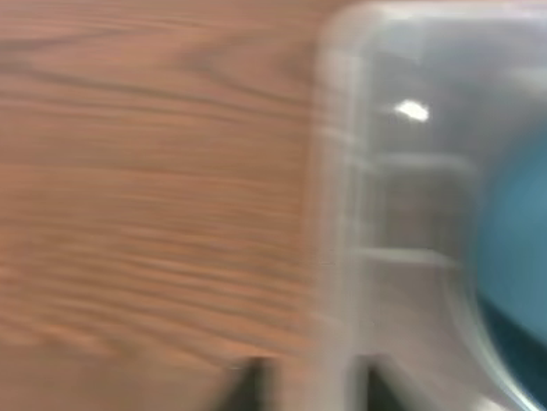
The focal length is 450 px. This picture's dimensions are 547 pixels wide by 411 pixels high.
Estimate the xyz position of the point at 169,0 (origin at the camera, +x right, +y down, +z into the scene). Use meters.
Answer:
(-0.099, -0.195, 0.442)

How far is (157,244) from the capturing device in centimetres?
34.6

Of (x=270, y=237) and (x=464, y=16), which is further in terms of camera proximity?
(x=464, y=16)

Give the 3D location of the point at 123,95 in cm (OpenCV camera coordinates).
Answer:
(-13.1, -9.6, 40.8)

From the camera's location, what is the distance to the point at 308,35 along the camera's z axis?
396 mm

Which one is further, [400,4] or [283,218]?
[400,4]

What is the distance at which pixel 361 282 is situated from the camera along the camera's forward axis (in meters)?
0.303

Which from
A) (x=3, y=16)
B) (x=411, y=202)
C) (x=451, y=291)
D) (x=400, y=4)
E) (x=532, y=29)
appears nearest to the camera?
(x=451, y=291)

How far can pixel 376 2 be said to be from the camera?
0.394m

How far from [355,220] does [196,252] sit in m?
0.119

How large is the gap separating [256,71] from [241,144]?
0.071 m

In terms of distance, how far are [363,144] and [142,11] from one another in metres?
0.257

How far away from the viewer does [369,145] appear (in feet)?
1.123

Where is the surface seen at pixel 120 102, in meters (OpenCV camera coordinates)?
(-0.133, -0.090, 0.406)

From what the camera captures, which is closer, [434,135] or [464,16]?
[434,135]

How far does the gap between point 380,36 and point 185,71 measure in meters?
0.171

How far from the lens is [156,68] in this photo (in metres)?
0.413

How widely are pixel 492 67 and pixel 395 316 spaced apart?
0.212 metres

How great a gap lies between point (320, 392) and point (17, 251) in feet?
0.858

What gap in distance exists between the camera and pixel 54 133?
1.337ft

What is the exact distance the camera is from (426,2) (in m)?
0.384

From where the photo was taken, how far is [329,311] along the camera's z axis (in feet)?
0.988

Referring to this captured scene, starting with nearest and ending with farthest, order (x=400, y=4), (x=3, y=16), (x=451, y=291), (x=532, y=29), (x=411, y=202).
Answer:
1. (x=451, y=291)
2. (x=411, y=202)
3. (x=532, y=29)
4. (x=400, y=4)
5. (x=3, y=16)
